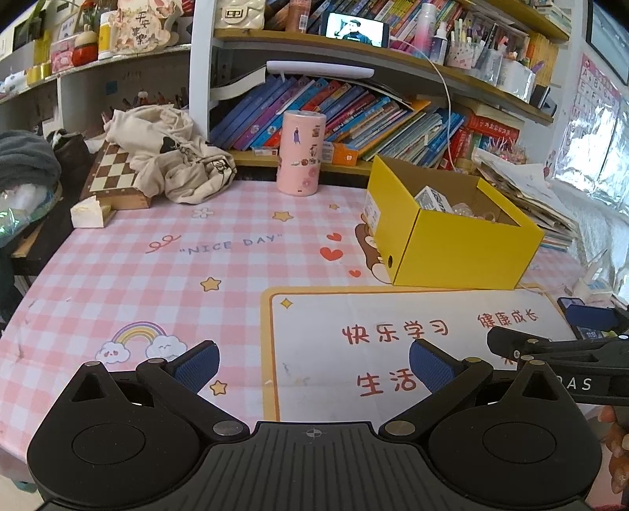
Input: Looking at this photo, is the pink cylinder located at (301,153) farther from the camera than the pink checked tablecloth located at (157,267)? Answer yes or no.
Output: Yes.
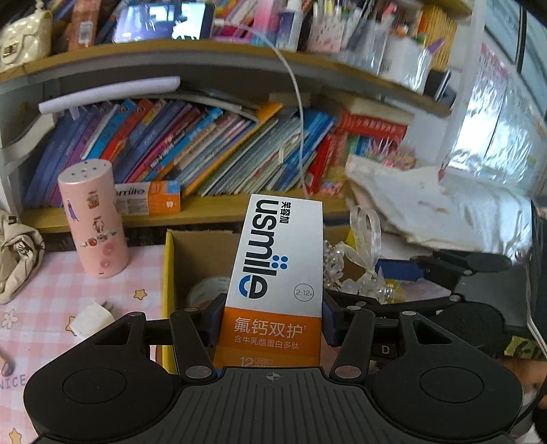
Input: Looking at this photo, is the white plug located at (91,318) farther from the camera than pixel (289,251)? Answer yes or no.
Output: Yes.
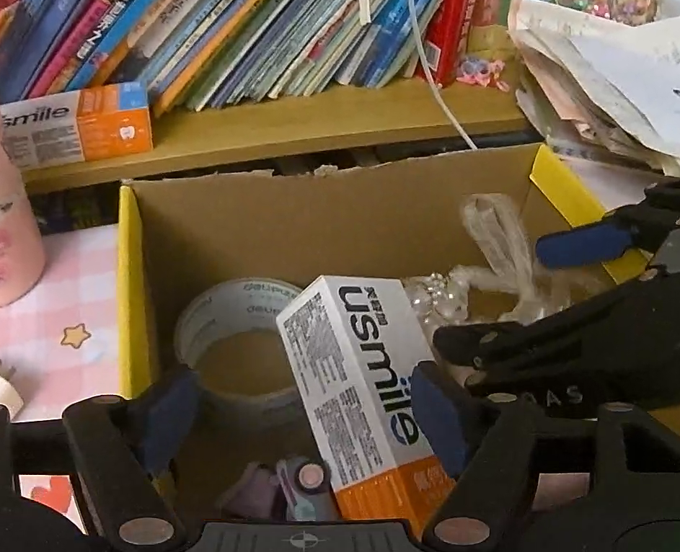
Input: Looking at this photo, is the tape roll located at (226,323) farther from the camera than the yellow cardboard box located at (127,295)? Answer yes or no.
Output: Yes.
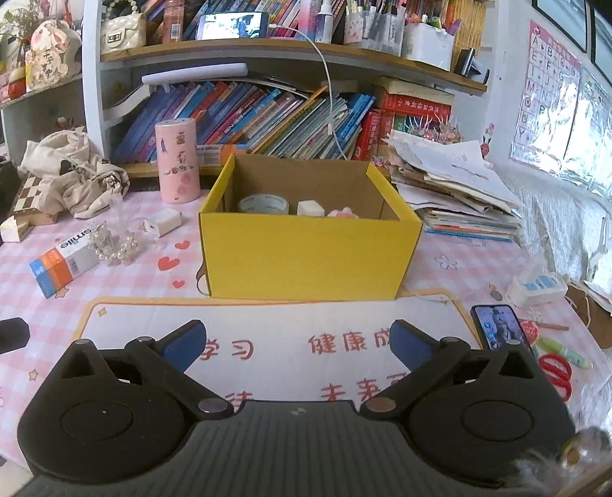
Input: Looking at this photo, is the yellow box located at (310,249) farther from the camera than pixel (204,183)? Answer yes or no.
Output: No.
